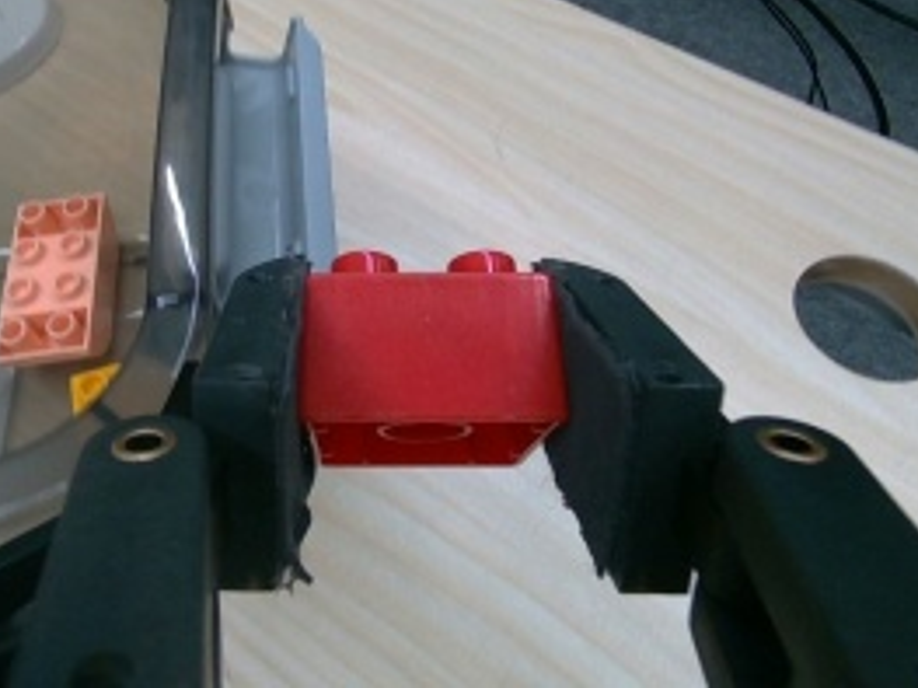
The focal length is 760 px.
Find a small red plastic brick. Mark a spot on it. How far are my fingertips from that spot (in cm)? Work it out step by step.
Where the fingertips would meet: at (418, 313), depth ~ 11.2 cm
Small red plastic brick: at (54, 330), depth ~ 24.5 cm
Forward = object depth - fingertip depth = 24.5 - 11.2 = 13.3 cm
Right of the fingertips ~ -10.7 cm
Down from the fingertips ~ 1.3 cm
Straight-line distance = sqrt(forward**2 + right**2 + down**2) = sqrt(13.3**2 + (-10.7)**2 + 1.3**2) = 17.1 cm
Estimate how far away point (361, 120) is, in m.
0.32
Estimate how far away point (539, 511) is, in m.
0.23
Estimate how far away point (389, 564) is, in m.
0.23
